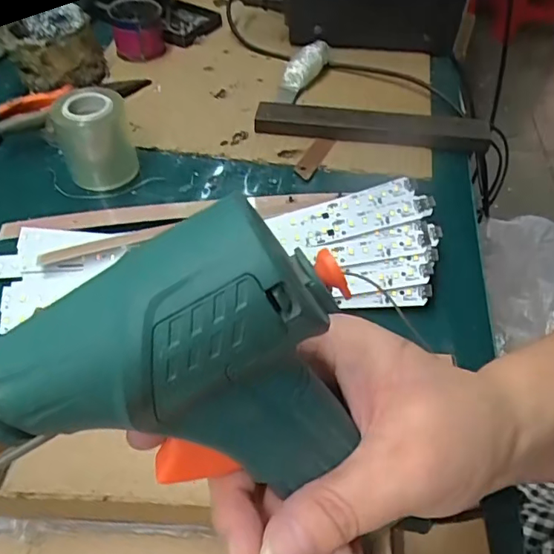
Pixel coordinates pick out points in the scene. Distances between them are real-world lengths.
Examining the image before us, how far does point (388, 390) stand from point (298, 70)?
17.16 inches

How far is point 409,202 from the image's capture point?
38.0 centimetres

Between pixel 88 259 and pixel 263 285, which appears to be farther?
pixel 88 259

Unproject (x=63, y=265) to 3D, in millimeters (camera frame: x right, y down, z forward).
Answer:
(-152, -8, 375)

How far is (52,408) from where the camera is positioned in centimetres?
13.0

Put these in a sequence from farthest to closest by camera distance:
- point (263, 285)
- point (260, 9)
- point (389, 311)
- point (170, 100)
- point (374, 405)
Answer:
point (260, 9), point (170, 100), point (389, 311), point (374, 405), point (263, 285)

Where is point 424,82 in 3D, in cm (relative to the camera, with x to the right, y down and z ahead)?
(14.8, -19.6, 53.1)

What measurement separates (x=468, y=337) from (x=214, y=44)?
45.2 cm

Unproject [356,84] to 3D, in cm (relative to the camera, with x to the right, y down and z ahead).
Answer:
(8.7, -21.1, 57.9)

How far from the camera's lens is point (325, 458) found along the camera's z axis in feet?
0.56

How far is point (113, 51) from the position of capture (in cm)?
58.9

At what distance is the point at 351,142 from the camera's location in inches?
19.33

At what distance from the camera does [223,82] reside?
55.2 cm

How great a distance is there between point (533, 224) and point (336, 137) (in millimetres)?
349

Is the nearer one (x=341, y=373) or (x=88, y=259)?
(x=341, y=373)

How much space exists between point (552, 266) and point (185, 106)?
1.726ft

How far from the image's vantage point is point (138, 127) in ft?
1.66

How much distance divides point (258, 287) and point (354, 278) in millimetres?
245

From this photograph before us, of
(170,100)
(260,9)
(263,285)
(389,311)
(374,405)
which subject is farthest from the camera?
(260,9)

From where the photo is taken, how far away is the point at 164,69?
57.2 centimetres

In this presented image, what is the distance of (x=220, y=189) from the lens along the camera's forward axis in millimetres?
448

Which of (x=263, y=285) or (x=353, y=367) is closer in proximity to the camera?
(x=263, y=285)

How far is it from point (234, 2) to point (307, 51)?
0.14 meters
